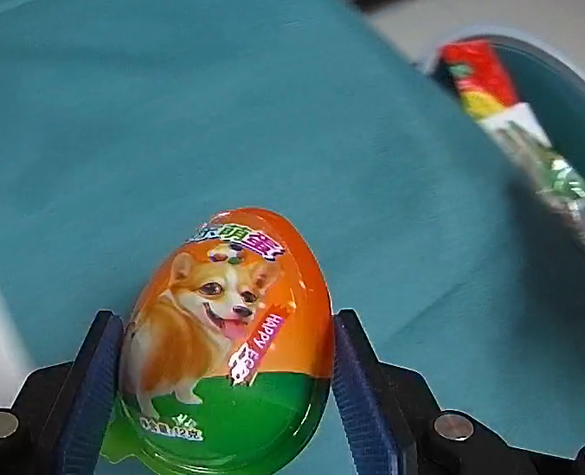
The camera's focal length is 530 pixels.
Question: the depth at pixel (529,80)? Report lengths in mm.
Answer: Pixel (529,80) appears at a camera distance of 441 millimeters.

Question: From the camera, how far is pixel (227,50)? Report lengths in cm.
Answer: From the viewpoint of this photo, pixel (227,50) is 24.4 centimeters away.

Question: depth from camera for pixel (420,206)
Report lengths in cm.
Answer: Measured from the camera, pixel (420,206) is 22.6 centimeters away.

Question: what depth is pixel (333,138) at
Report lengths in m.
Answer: The distance between the lens and pixel (333,138) is 0.234 meters.

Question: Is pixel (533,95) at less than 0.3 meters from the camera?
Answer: No

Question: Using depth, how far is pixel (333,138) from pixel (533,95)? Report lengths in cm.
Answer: The distance of pixel (333,138) from pixel (533,95) is about 31.5 centimeters.

